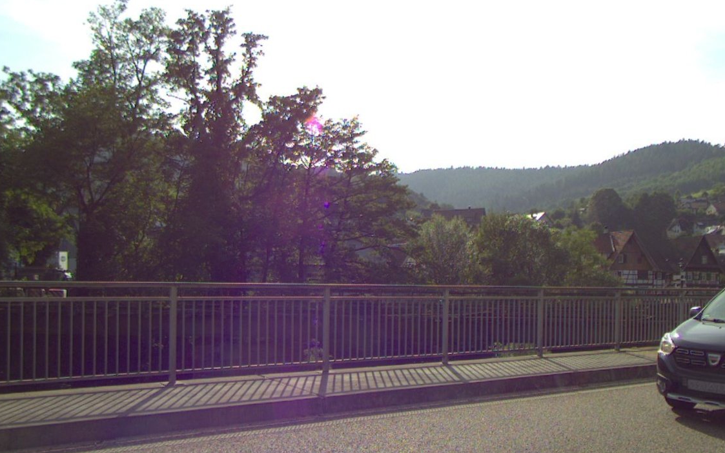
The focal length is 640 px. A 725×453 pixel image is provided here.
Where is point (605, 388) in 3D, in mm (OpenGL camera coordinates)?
(3340, -2154, -8861)

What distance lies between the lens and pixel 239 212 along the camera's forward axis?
4193cm

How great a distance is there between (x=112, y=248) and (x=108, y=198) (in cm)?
385

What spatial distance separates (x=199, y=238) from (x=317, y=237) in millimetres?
7522

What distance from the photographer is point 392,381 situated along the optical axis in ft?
26.0

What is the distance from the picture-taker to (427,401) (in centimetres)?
766

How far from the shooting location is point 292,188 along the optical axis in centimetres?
4341

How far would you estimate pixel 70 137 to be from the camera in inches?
1141

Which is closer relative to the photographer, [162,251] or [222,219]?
[162,251]

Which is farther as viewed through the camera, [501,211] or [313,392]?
[501,211]

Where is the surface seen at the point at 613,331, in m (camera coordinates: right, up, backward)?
(4.99, -2.03, -12.95)

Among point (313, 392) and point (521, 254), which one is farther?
point (521, 254)

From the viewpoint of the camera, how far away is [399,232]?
45.9m

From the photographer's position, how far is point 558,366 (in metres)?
9.64

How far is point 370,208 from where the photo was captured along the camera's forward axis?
4144cm

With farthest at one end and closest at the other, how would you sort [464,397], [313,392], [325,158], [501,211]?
[501,211], [325,158], [464,397], [313,392]

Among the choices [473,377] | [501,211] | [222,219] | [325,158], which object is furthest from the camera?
[501,211]

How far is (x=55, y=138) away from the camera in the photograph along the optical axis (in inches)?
1095

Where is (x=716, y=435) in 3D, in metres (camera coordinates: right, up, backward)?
(3.57, -2.04, -6.55)

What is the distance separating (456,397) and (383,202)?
115 feet

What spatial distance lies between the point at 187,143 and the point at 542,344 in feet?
110

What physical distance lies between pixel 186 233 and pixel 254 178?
12.1 meters

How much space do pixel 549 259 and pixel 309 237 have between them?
111 feet
